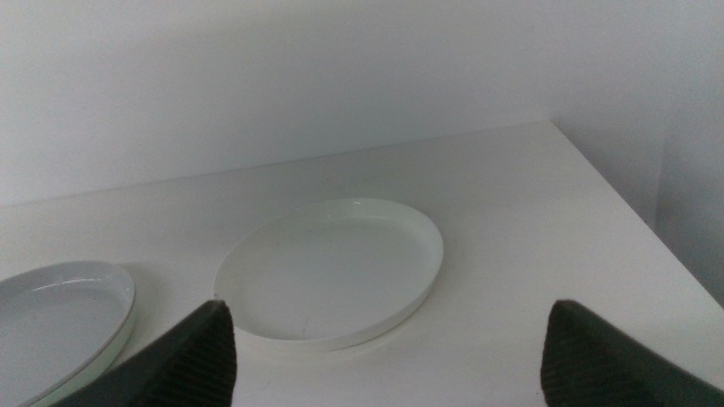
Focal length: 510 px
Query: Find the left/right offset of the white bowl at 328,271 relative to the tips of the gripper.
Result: Left: 33 millimeters.
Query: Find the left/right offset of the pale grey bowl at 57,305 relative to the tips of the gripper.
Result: Left: 268 millimeters.
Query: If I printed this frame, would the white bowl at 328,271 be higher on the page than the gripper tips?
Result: Yes.
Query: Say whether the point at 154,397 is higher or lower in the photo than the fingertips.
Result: Lower.
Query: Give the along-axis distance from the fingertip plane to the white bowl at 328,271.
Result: About 273 millimeters.
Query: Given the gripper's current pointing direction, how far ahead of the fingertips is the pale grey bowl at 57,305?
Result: About 280 millimeters.
